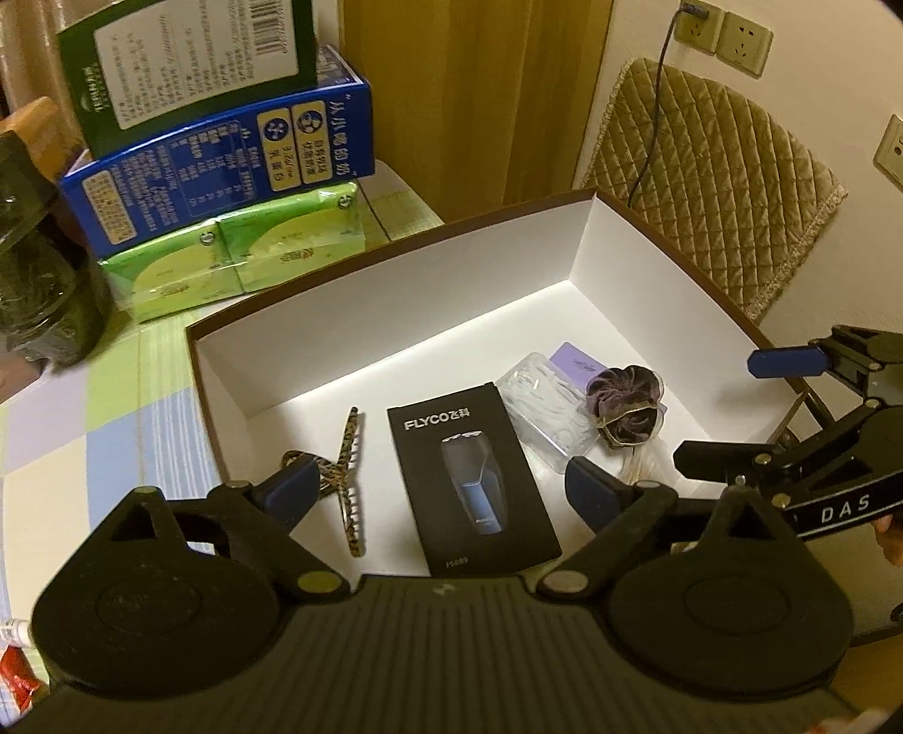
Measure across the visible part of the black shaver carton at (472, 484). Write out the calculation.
Real span ~ 7.7 cm
Edges: (410, 502), (529, 469)
Apparent span = sqrt((529 - 410)**2 + (502 - 469)**2) = 123 px
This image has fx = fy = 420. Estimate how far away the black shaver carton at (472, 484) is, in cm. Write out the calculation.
Depth = focal length * real span / apparent span = 420 * 7.7 / 123 = 26.3 cm
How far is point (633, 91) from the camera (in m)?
0.538
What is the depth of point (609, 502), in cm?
10.1
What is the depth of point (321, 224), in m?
0.354
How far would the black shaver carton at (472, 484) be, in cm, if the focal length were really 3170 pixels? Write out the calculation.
Depth = focal length * real span / apparent span = 3170 * 7.7 / 123 = 198.4 cm
